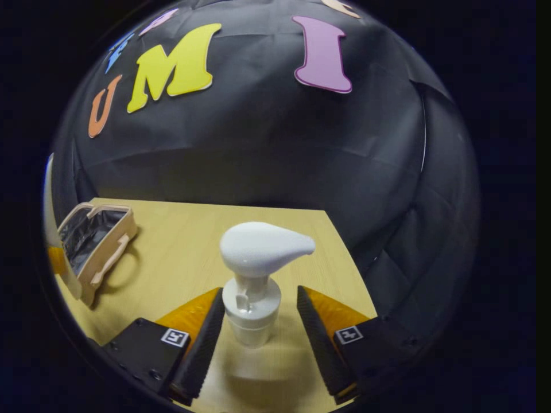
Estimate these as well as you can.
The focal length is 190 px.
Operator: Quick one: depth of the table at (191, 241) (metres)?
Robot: 0.40 m.
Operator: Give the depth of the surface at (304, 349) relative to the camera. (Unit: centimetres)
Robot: 19 cm.
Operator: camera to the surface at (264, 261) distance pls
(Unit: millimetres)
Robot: 93 mm.
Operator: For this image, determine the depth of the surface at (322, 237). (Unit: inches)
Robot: 18 in.
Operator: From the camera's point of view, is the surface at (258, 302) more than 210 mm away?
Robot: No.
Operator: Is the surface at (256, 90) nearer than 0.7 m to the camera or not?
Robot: Yes.
